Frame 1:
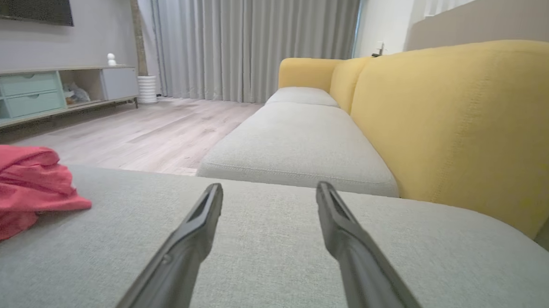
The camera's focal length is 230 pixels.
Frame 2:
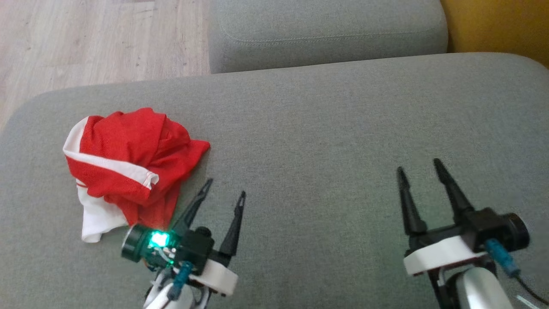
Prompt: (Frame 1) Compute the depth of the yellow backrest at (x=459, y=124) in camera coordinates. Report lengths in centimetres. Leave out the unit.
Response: 51

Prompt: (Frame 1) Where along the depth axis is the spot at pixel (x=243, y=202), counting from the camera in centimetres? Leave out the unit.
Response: 37

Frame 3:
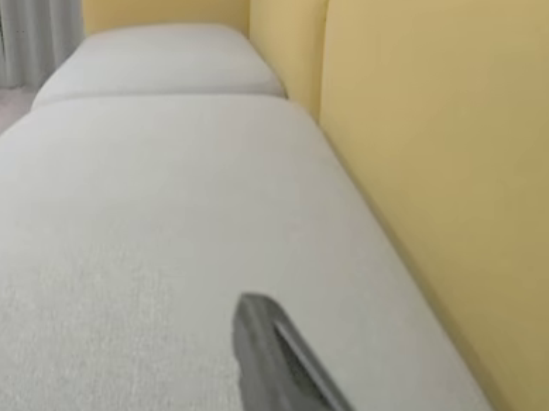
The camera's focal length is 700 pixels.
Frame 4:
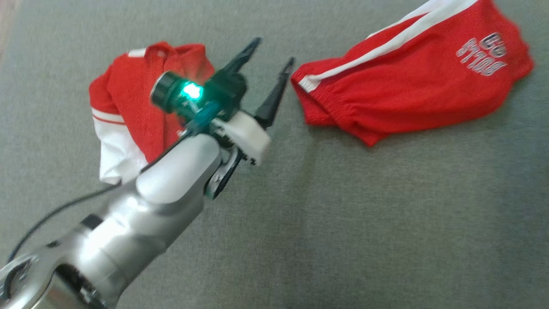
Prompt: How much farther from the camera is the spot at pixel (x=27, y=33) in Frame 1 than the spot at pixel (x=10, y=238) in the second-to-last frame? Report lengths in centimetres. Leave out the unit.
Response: 121

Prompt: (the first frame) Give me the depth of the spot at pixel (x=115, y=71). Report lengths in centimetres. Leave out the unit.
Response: 240

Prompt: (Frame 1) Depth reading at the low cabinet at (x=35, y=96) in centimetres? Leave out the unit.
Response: 167

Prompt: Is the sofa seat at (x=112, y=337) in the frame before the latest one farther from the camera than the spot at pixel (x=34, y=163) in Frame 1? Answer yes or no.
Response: yes

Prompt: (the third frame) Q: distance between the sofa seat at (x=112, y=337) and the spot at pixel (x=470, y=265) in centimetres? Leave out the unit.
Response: 32

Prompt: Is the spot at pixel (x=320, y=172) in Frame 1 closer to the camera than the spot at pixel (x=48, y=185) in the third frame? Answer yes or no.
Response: yes

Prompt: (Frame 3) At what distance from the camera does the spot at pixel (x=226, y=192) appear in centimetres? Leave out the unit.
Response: 80

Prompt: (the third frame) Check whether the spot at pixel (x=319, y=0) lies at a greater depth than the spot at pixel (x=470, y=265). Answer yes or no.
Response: yes

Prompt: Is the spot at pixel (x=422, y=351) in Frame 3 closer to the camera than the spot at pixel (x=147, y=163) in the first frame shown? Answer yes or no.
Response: yes

